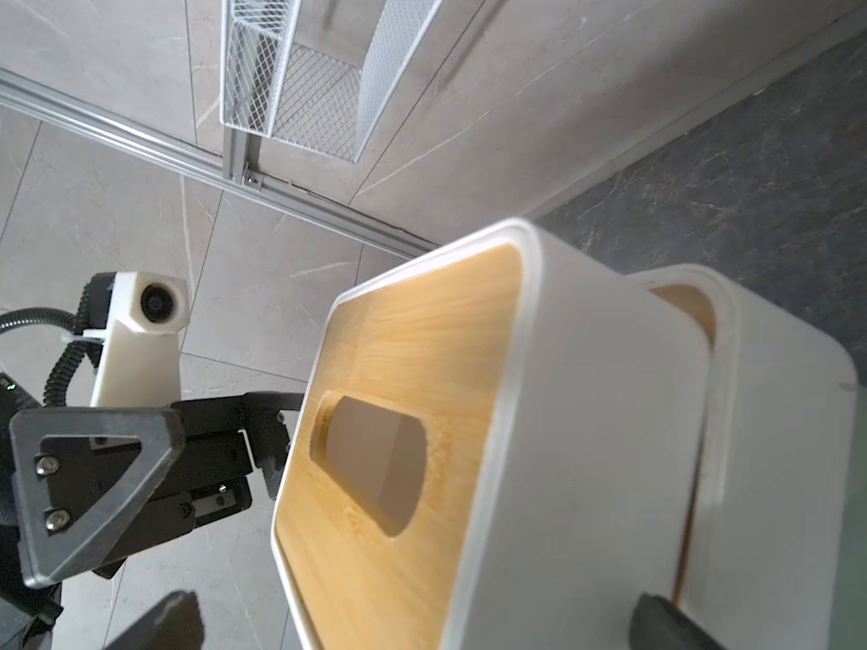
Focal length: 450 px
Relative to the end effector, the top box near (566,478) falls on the right.
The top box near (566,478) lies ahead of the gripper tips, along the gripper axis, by 0.7 centimeters.
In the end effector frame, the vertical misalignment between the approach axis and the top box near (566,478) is 2.9 centimeters up.
